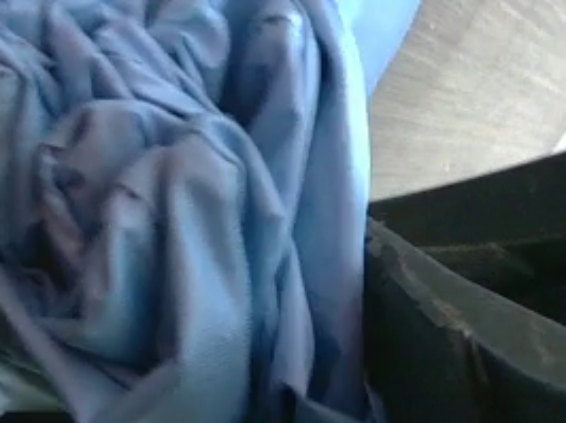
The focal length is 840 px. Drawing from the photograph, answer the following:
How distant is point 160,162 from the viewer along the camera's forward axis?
9.8cm

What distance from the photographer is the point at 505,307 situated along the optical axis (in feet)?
0.339

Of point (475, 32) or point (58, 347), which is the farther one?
point (475, 32)

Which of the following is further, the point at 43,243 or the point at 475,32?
the point at 475,32

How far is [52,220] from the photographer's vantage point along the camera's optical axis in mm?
101

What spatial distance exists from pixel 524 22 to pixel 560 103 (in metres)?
0.207

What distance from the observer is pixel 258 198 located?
105 mm

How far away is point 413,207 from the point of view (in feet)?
0.646

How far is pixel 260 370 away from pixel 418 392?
0.020 meters

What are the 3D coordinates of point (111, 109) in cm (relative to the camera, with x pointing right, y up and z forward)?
(-2.0, 1.2, 9.7)

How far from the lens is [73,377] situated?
0.101 metres

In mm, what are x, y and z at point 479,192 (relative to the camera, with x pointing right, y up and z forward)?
(44, 5, 197)

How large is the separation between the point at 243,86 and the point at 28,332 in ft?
0.140

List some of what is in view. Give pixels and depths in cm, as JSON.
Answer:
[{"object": "umbrella", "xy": [147, 228], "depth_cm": 9.7}]

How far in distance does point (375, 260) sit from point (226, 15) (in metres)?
0.039

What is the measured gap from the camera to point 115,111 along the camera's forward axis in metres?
0.097

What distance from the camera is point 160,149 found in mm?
99

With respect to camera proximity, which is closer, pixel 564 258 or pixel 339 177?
pixel 339 177
